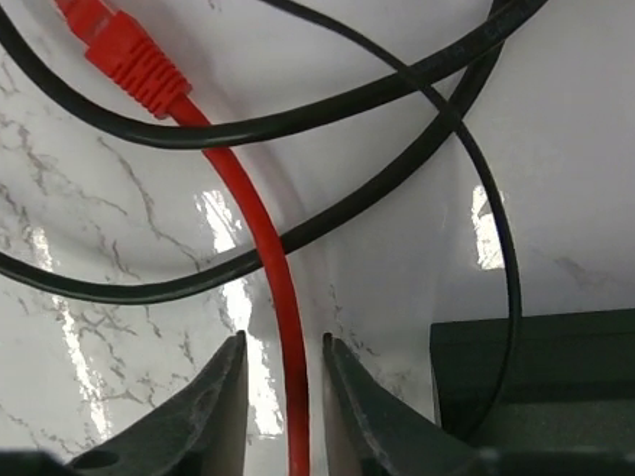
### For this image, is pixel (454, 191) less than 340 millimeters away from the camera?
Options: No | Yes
Yes

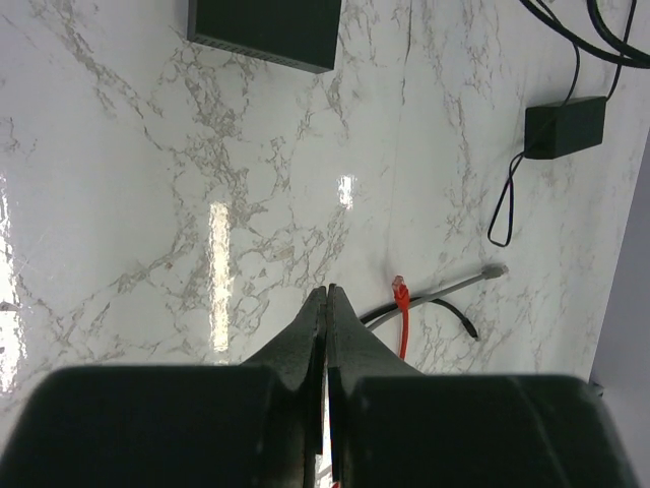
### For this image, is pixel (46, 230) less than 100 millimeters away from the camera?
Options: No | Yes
No

